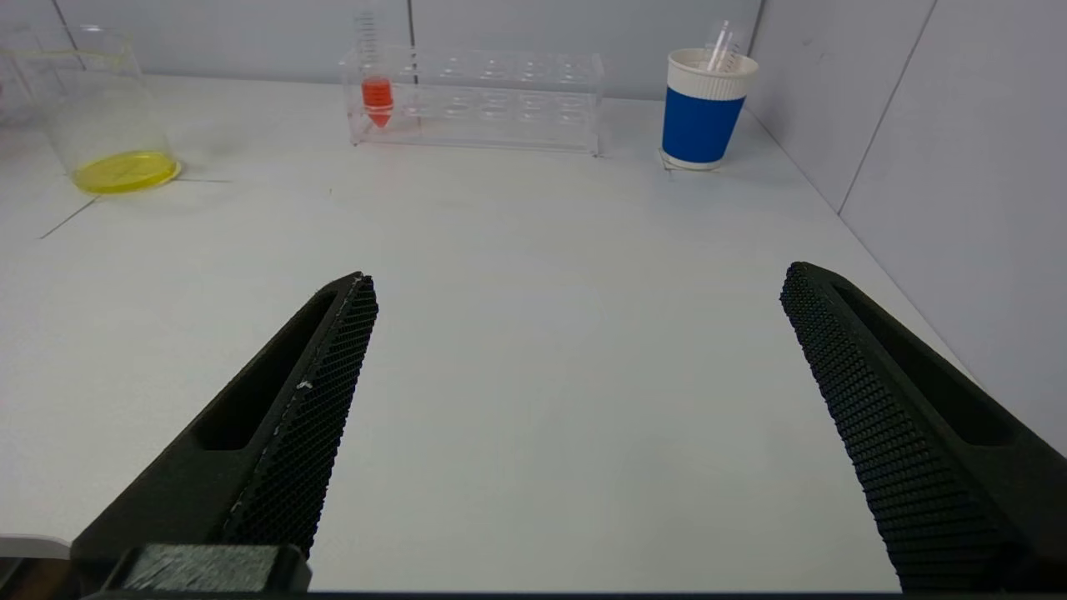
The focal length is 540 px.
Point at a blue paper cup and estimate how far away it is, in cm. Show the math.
Position in the image: (705, 94)
Edges: (705, 169), (712, 72)
Span in pixels = √((712 − 705)² + (169 − 72)²) = 97 px
Actual span ≈ 8.7 cm
Depth = focal length × actual span ÷ span in pixels = 540 × 8.7 ÷ 97 = 48.4 cm
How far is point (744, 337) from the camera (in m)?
0.325
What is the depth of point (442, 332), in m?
0.315
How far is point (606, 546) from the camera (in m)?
0.219
